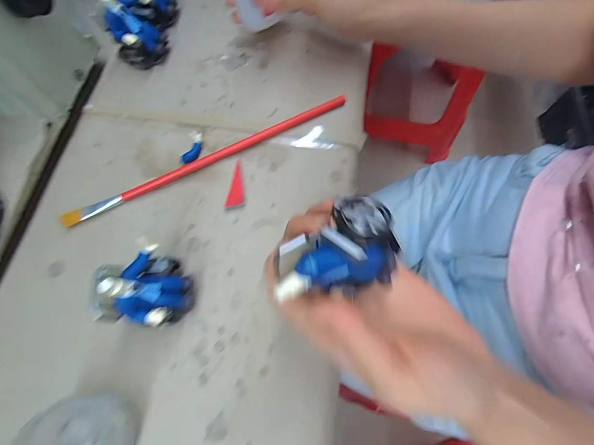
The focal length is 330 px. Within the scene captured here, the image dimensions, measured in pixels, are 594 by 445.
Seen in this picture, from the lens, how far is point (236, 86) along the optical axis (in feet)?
1.043

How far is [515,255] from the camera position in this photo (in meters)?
0.291

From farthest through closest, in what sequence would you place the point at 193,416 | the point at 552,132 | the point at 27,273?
the point at 552,132 → the point at 27,273 → the point at 193,416

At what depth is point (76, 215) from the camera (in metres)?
0.272

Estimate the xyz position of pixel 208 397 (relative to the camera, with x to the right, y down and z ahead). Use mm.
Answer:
(-62, 122, 232)

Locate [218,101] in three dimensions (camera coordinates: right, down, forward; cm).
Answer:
(-7.4, -11.5, 31.4)

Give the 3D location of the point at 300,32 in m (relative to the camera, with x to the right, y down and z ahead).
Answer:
(0.004, -0.192, 0.335)

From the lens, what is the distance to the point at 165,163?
0.291m

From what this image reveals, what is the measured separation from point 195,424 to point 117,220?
17.0cm

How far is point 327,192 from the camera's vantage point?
0.920 ft

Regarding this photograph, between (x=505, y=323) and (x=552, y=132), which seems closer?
(x=505, y=323)

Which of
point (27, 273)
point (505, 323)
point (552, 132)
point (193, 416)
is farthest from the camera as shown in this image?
point (552, 132)

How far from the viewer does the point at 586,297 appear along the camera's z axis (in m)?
0.253

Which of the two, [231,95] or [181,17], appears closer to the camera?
[231,95]

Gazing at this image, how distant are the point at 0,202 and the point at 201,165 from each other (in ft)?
0.501

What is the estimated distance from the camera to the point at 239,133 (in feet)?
0.987

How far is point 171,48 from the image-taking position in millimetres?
340

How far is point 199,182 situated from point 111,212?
0.253 ft

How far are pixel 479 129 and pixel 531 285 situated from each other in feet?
3.375

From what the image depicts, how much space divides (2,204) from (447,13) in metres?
0.389

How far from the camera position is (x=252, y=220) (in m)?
0.273

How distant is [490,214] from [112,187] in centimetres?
36.5

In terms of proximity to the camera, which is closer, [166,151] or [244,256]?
[244,256]
